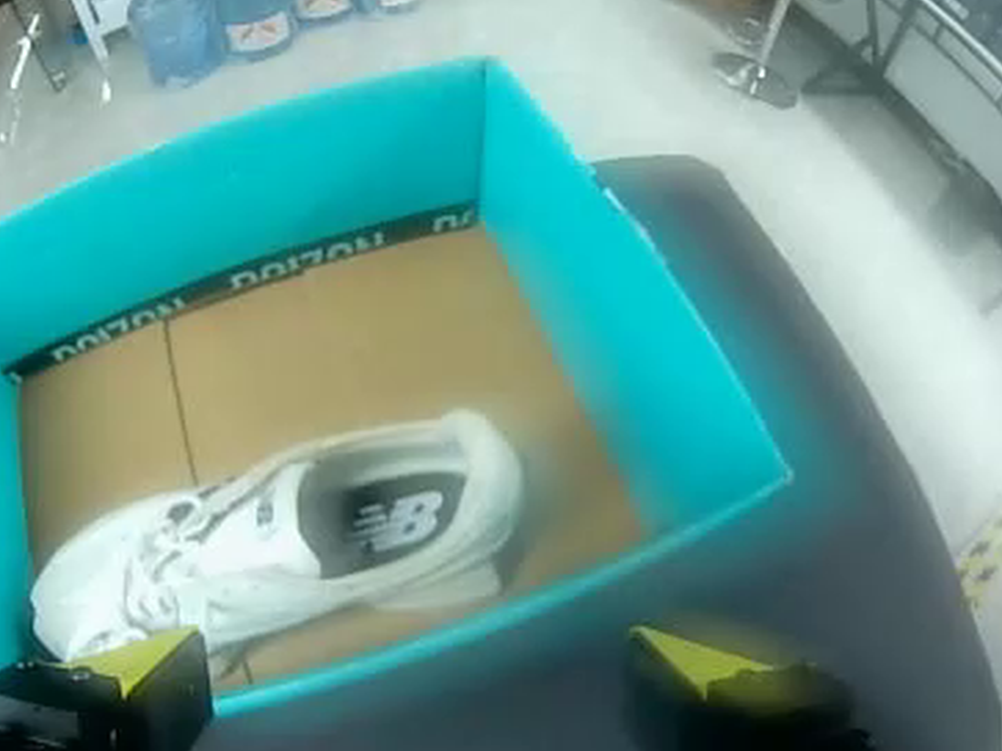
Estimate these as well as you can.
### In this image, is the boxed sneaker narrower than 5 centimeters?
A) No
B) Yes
A

